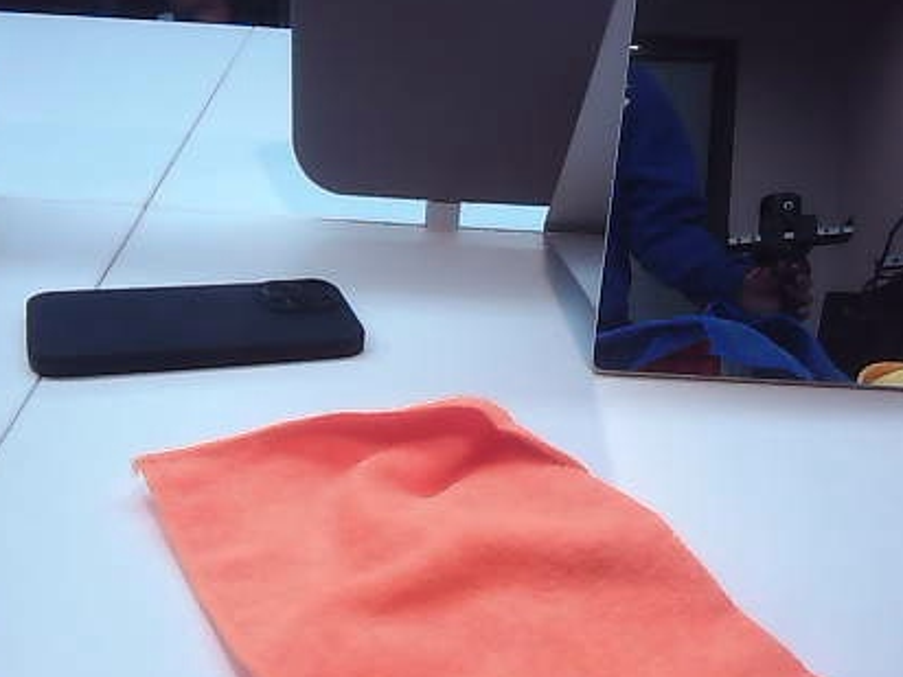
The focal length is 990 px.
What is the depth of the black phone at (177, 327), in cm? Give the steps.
Actual size ≈ 16.1 cm
Edges: (26, 336), (355, 318)
Size in pixels = √((355 - 26)² + (336 - 318)²) = 329 px
Depth = focal length · actual size / size in pixels = 990 · 16.1 / 329 = 48.4 cm
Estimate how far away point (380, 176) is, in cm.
65.6
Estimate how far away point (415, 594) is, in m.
0.320
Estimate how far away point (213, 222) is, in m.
0.656
